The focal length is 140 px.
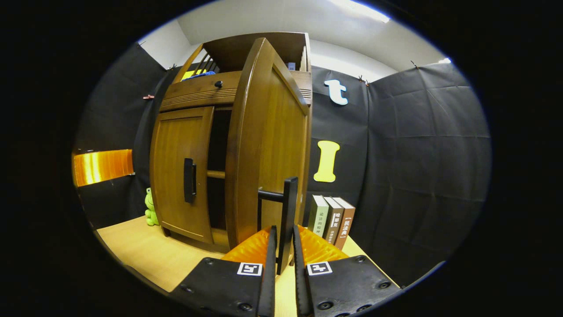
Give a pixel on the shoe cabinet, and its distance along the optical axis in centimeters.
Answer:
[198, 94], 23.2 centimeters

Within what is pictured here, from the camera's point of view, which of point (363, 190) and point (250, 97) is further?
point (363, 190)

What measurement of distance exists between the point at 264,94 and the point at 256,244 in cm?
15.8

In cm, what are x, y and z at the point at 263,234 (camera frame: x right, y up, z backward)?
(-1.8, -7.5, -11.3)

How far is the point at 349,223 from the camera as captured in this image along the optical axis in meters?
0.318

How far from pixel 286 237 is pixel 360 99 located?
97.1 centimetres

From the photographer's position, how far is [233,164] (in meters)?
0.107

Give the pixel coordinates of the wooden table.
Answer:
[145, 255]

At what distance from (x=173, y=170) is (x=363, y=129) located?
3.035 ft

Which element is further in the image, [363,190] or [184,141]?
[363,190]

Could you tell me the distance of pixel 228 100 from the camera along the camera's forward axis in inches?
9.28

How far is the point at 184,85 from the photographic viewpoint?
23.0 centimetres

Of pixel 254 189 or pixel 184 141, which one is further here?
pixel 184 141

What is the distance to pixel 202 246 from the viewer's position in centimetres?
31.1

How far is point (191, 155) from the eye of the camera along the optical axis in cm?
25.7

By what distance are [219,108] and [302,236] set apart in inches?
11.24

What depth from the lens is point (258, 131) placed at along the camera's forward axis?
13.0 cm

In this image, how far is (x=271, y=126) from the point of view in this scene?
157mm

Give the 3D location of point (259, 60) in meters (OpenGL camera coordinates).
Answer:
(-0.024, 0.121, -0.111)
